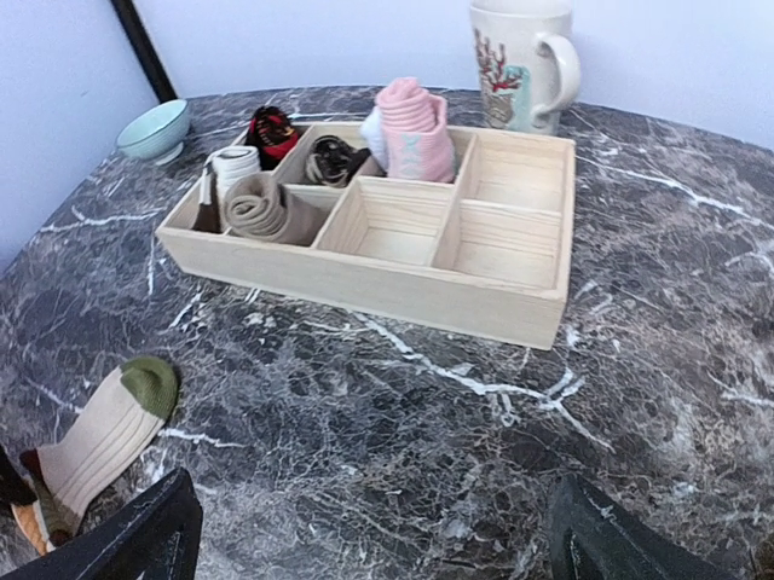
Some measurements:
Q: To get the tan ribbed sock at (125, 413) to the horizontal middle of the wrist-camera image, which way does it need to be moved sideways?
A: right
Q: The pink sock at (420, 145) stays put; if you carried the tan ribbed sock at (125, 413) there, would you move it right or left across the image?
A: right
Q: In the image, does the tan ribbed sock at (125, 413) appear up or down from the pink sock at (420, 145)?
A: down
